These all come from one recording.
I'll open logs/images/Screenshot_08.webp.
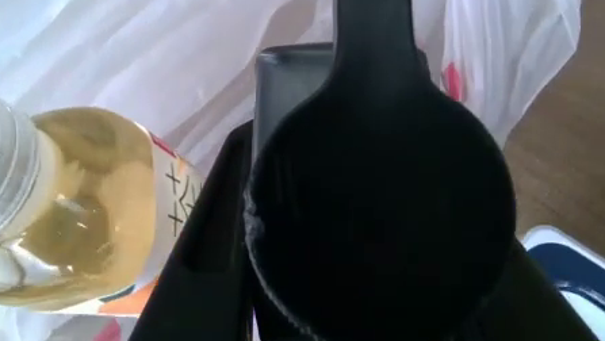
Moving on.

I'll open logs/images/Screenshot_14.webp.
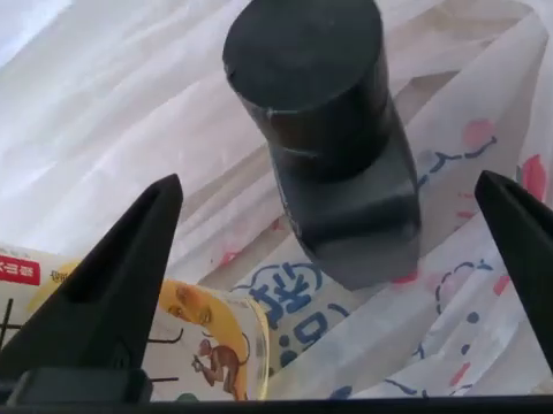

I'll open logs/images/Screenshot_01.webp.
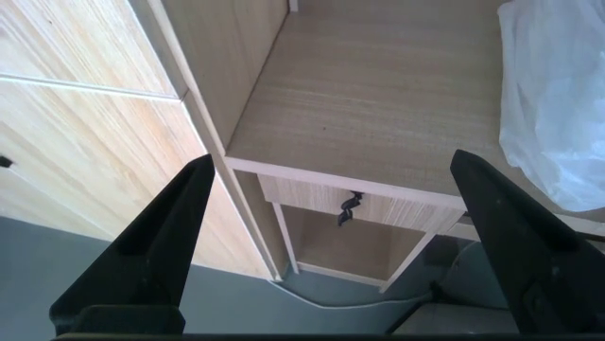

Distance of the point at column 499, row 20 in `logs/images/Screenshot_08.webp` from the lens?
Around 20.2 centimetres.
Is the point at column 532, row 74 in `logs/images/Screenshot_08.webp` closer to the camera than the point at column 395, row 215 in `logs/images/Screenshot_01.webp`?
Yes.
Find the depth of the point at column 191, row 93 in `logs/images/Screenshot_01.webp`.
Around 31.1 centimetres.
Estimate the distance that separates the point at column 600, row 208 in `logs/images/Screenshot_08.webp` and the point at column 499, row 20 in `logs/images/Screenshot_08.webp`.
Around 10.4 centimetres.
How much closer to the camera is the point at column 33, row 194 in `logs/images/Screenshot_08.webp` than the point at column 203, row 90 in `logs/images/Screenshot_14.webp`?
6.2 centimetres.
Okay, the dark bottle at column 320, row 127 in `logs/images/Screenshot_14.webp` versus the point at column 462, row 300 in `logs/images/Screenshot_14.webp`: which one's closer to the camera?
The dark bottle at column 320, row 127 in `logs/images/Screenshot_14.webp`.
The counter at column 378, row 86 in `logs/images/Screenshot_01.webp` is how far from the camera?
Around 45.0 centimetres.
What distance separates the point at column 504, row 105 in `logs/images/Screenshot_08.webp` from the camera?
Around 20.3 centimetres.
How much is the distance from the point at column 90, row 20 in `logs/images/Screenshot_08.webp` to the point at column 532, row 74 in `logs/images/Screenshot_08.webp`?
Around 19.5 centimetres.
